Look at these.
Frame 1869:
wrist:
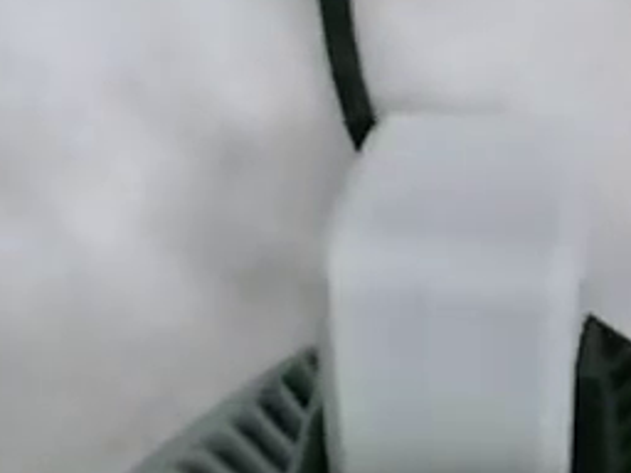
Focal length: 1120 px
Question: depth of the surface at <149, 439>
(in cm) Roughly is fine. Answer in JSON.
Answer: {"value_cm": 13}

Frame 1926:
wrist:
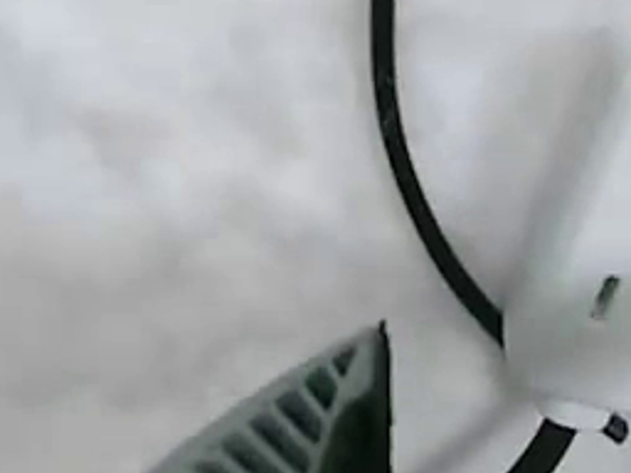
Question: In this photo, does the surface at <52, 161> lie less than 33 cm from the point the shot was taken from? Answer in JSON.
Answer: {"value": true}

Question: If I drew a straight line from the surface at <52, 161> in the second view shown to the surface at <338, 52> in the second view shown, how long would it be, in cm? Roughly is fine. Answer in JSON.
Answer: {"value_cm": 4}

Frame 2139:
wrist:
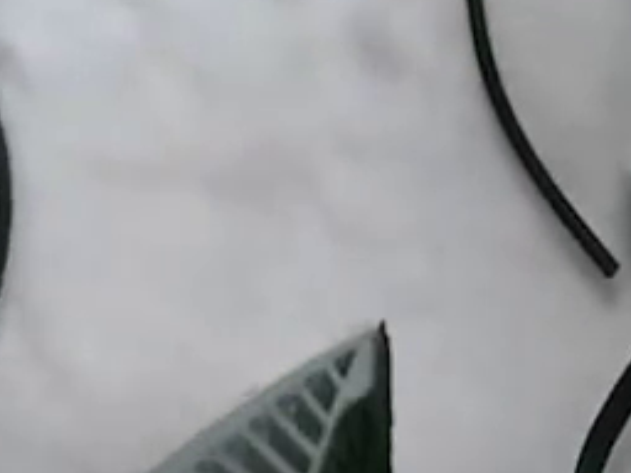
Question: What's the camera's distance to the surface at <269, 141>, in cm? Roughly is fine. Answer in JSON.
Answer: {"value_cm": 20}

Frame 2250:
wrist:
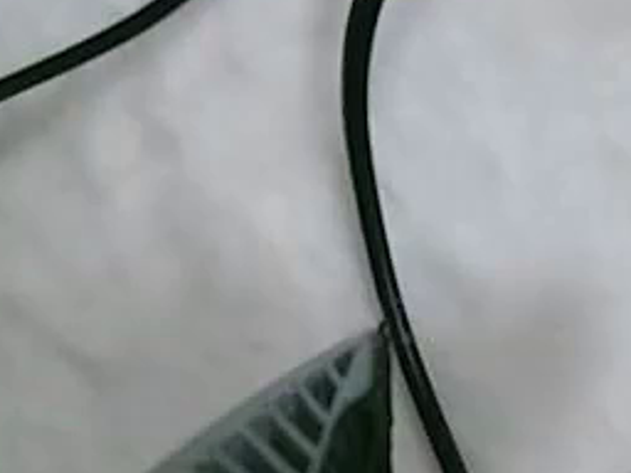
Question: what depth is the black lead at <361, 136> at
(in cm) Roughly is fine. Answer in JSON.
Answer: {"value_cm": 14}

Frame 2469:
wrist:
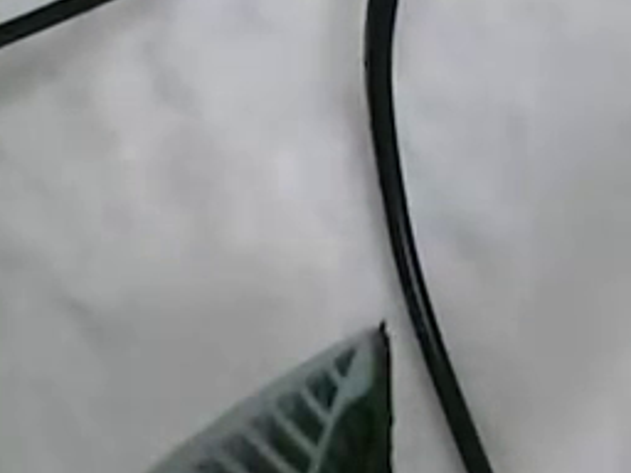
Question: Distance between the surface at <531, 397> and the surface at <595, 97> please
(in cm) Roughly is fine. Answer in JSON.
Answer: {"value_cm": 4}

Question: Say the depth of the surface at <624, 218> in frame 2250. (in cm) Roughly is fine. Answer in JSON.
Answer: {"value_cm": 14}

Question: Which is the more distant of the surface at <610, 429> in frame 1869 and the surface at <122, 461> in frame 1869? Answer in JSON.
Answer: {"value": "surface at <122, 461> in frame 1869"}

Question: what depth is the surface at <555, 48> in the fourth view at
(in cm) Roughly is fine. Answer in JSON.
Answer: {"value_cm": 14}

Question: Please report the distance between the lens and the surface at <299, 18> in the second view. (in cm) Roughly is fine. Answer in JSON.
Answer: {"value_cm": 14}

